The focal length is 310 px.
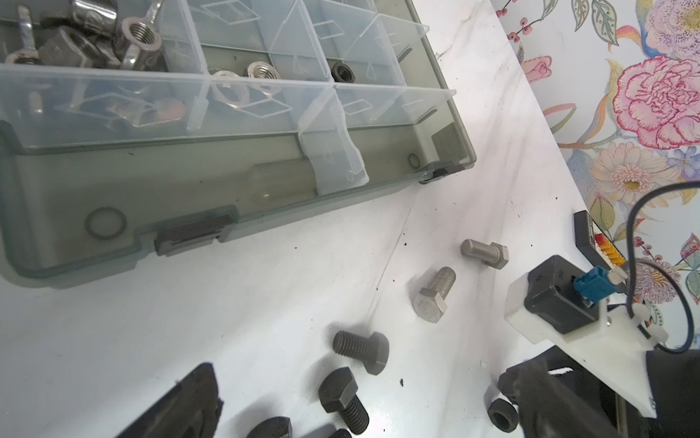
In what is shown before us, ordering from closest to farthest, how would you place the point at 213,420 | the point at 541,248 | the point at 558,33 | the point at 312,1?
the point at 213,420 → the point at 312,1 → the point at 541,248 → the point at 558,33

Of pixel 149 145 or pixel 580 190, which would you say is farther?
pixel 580 190

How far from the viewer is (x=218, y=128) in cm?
18.8

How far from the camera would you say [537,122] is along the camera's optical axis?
1.746 feet

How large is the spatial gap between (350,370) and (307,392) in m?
0.028

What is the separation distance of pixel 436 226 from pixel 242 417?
21.1 cm

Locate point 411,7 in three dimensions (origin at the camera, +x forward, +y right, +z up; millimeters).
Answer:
(293, 62, 197)

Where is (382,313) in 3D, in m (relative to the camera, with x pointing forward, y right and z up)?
(0.234, 0.025, -0.066)

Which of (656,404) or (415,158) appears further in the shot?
(415,158)

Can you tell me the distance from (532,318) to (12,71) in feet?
0.859

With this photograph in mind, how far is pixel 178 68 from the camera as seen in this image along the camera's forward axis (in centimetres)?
16.5

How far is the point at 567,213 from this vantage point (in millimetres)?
491

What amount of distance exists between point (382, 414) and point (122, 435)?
176 millimetres

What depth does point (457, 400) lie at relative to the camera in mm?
250

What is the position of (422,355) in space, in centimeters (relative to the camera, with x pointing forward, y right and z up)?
(24.4, 5.8, -10.1)

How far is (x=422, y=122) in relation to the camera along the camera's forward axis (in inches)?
12.28

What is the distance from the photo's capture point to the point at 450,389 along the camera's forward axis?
249 mm

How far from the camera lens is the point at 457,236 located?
0.311 meters

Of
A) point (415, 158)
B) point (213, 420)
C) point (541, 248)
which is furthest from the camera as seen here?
point (541, 248)

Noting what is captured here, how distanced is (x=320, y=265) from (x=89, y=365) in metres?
0.122

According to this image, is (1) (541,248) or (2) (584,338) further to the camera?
(1) (541,248)

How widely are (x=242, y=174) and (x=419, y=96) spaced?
0.156m

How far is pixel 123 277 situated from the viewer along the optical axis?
15.7cm
